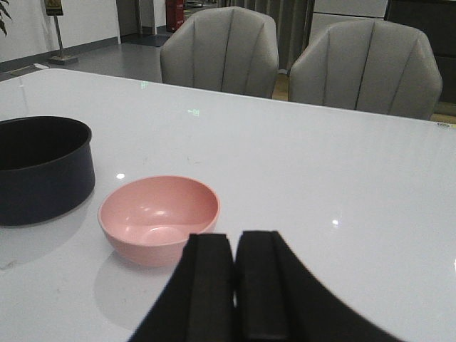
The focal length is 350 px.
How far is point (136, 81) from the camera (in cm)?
102.8
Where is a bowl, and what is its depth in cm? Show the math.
Pixel: (147, 219)
Opposite edges: (117, 251), (196, 181)
Size in pixels = √((196 - 117)² + (251 - 181)²) = 106 px
Actual size ≈ 13.0 cm
Distance = focal length × actual size / size in pixels = 350 × 13.0 / 106 = 42.9 cm
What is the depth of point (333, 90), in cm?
122.4
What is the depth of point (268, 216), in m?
0.482
